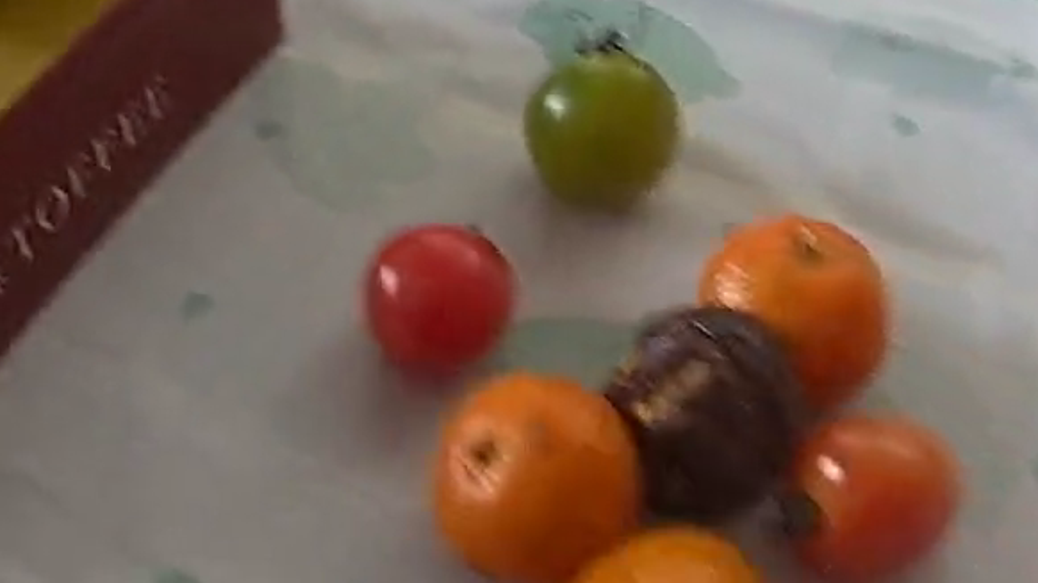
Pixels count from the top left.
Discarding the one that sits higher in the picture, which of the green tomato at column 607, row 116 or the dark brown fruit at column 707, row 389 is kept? the dark brown fruit
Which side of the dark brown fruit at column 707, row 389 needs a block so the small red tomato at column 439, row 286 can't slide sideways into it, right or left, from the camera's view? left
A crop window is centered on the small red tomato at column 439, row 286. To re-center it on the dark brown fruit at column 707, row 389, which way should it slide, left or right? right
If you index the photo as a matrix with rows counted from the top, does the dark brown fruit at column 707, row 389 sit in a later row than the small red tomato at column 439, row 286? yes
